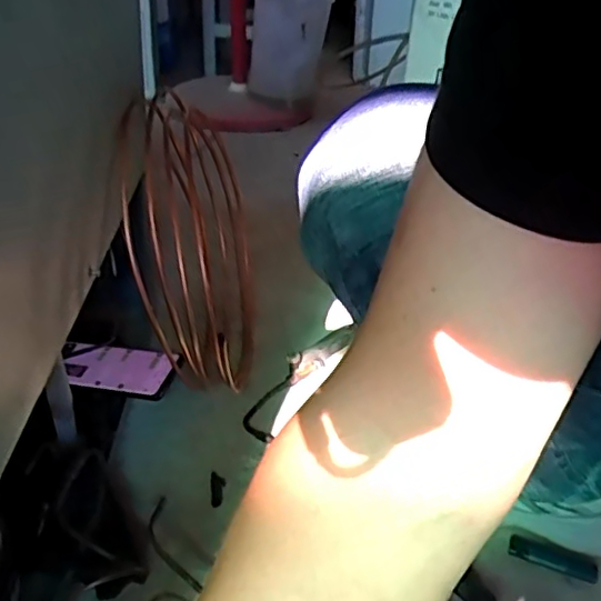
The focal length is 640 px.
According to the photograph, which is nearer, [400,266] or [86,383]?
[400,266]

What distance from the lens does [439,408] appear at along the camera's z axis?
0.793 feet

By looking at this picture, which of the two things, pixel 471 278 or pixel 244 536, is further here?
pixel 244 536

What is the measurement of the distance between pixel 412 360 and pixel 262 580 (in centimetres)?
11.4

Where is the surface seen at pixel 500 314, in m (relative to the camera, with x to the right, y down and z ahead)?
(0.068, 0.006, 0.221)

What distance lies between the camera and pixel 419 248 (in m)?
0.235

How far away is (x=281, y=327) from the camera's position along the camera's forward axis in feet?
3.138

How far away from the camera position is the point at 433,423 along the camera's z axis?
0.247m

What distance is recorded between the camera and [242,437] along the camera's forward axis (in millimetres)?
736

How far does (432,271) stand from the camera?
0.228 meters

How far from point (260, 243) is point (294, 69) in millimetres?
660

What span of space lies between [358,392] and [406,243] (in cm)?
6.3

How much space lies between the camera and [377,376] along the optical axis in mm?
253

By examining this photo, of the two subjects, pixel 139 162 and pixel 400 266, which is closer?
pixel 400 266

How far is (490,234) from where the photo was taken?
0.218 m

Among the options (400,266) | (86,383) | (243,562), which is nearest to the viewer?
(400,266)

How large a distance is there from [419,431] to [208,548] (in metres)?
0.425

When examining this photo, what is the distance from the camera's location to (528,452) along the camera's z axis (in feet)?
0.839

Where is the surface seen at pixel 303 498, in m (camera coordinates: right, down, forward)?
(0.001, 0.083, 0.261)

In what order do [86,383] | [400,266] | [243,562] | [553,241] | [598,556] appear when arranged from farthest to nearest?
1. [86,383]
2. [598,556]
3. [243,562]
4. [400,266]
5. [553,241]

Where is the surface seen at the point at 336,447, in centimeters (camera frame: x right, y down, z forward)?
(1.5, 6.2, 26.4)

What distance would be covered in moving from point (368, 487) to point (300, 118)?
1.566 m

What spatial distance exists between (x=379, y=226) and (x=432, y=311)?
0.413 ft
